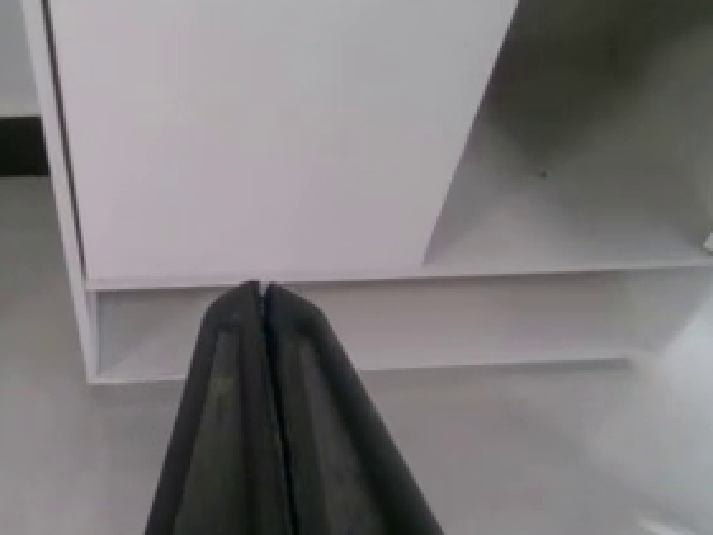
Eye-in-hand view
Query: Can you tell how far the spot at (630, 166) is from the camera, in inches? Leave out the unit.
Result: 27.2
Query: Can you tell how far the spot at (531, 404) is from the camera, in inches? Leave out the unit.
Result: 28.1
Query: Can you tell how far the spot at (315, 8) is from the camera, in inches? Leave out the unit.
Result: 17.1
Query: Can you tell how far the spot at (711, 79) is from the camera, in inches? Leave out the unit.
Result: 25.9
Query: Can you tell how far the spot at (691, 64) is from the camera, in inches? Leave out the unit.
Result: 26.9
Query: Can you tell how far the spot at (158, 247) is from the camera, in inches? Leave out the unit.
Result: 21.0
